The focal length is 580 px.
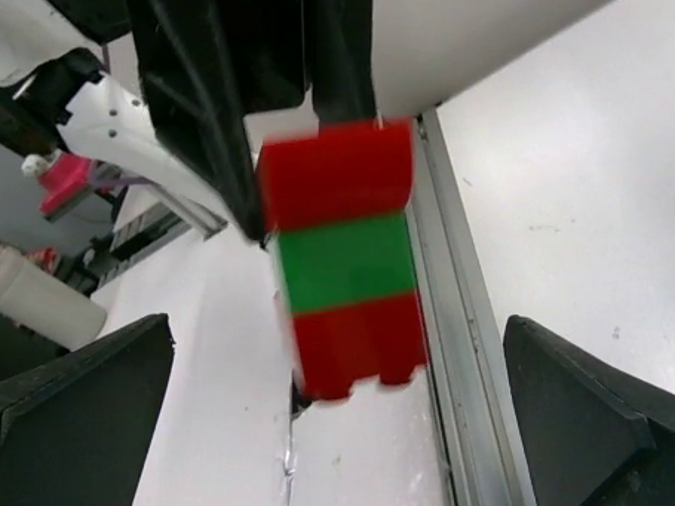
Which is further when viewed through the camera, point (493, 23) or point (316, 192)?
point (493, 23)

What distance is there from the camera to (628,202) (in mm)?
464

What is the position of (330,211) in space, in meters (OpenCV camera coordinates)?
(-0.001, -0.009, 0.126)

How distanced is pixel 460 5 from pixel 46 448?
2.331ft

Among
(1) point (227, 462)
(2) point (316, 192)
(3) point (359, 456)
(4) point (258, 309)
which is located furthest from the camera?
(4) point (258, 309)

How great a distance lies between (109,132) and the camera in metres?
0.500

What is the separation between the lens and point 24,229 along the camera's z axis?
2.736 m

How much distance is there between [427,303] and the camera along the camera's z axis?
53.9cm

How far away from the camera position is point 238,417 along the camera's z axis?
602 millimetres

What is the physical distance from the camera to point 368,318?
0.437ft

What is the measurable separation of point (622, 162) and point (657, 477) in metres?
0.480

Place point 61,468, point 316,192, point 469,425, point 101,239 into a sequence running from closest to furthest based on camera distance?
point 61,468 → point 316,192 → point 469,425 → point 101,239

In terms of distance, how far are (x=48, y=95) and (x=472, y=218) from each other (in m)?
0.391

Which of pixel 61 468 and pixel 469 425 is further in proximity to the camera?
pixel 469 425

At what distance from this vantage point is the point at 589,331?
0.419m

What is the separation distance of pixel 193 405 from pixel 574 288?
43.2 centimetres

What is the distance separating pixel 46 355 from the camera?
1601mm

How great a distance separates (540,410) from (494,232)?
433 millimetres

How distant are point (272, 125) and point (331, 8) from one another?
0.601m

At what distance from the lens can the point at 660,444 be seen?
71 millimetres

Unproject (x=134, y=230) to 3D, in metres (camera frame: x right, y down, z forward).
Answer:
(-0.375, -0.041, 1.091)

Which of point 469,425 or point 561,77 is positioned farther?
point 561,77

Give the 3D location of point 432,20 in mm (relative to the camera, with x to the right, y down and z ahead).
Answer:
(116, -284, 703)
